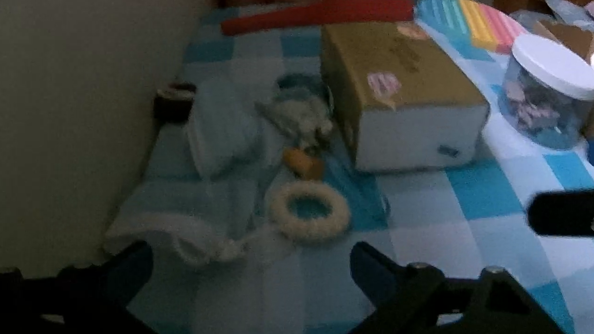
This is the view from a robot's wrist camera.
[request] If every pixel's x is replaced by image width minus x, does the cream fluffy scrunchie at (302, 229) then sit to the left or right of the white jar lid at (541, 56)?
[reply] Right
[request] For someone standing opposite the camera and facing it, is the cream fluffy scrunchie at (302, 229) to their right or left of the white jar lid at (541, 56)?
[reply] Right
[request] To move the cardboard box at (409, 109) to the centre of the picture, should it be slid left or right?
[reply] Left
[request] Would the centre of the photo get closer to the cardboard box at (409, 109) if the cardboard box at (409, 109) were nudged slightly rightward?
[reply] No
